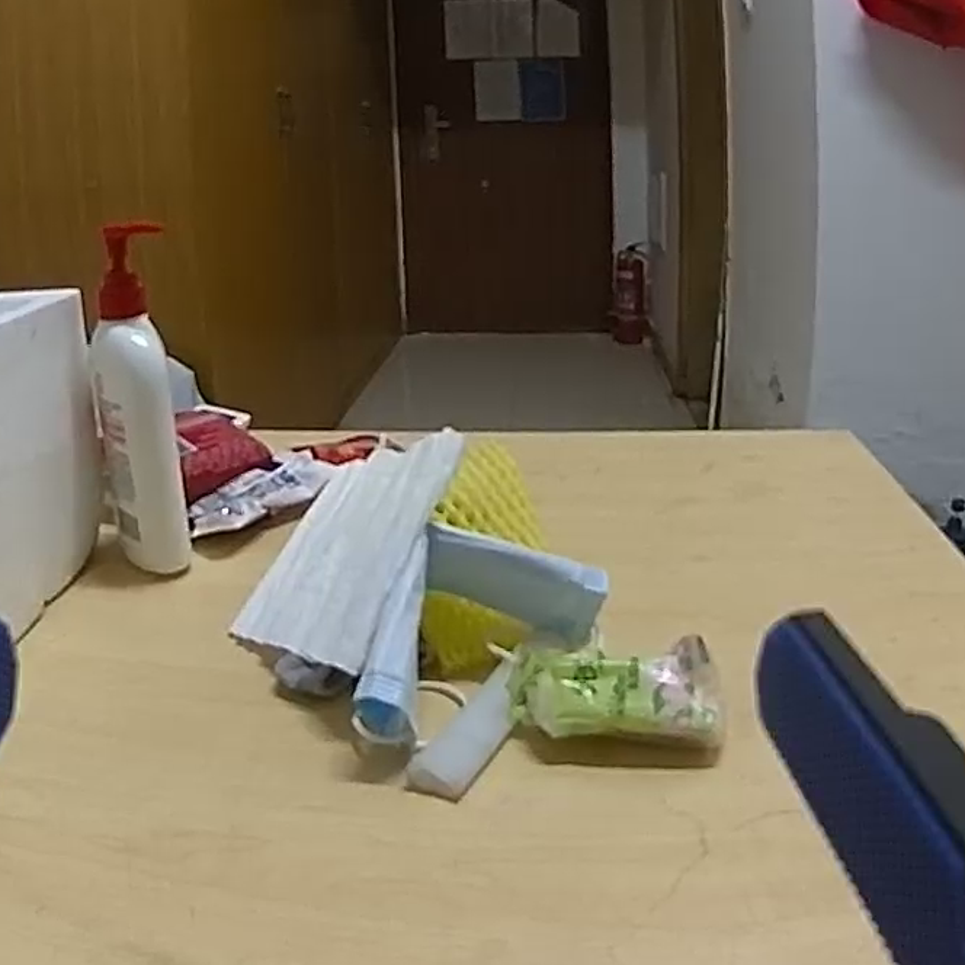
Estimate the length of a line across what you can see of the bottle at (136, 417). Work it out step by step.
Actual size ≈ 19.8 cm
Edges: (118, 224), (151, 572)
Size in the image = √((151 − 118)² + (572 − 224)²) = 350 px
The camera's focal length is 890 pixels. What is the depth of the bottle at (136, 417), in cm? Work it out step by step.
Distance from the camera = focal length × actual size ÷ size in the image = 890 × 19.8 ÷ 350 = 50.3 cm
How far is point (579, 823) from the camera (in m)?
0.286
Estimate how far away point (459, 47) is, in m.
4.125
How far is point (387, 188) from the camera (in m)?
4.073
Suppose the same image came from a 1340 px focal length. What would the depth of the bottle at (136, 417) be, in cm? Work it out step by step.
Distance from the camera = focal length × actual size ÷ size in the image = 1340 × 19.8 ÷ 350 = 75.8 cm
